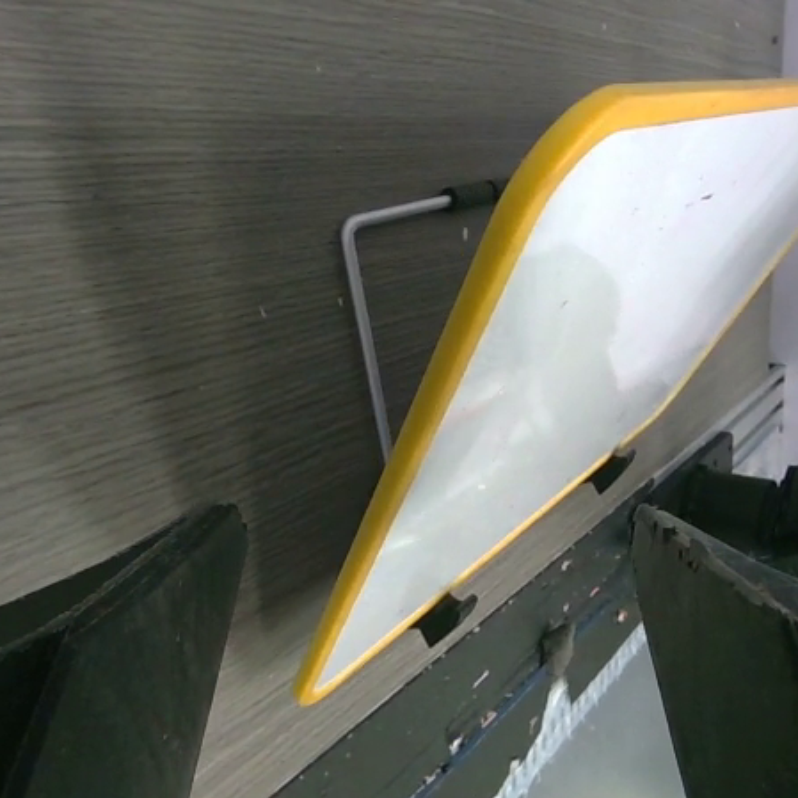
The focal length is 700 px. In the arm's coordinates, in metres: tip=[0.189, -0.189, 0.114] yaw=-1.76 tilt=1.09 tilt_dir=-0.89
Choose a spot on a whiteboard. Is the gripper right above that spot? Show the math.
Whiteboard: at (589, 319)
Where the gripper would land: (389, 506)
Error right in the image ≈ 0.045 m
Error up in the image ≈ 0.042 m
Image right, in the arm's axes = (cos(yaw), sin(yaw)) = (cos(-1.76), sin(-1.76)) = (-0.188, -0.982)
Image up, in the arm's axes = (-sin(yaw), cos(yaw)) = (0.982, -0.188)
Move = error right · image right + error up · image up = 0.045 · (-0.188, -0.982) + 0.042 · (0.982, -0.188) = (0.033, -0.052) m
New position = tip + move = (0.189, -0.189) + (0.033, -0.052) = (0.222, -0.241) m
Length of the move = √(0.033² + (-0.052)²) = 0.062 m
Lined up (within 0.02 m)? 0.062 ≥ 0.02, so no
